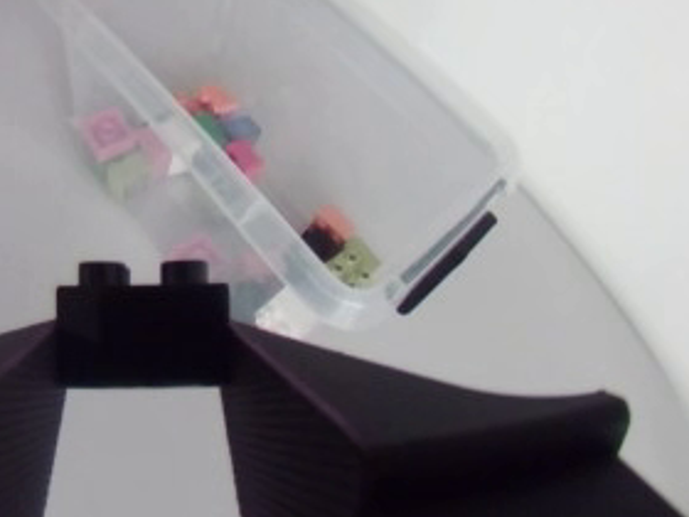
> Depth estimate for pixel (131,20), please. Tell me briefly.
Depth: 365 mm.
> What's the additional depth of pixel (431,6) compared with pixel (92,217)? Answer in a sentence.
The gap is 200 mm.
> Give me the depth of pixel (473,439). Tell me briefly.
46 mm or so.
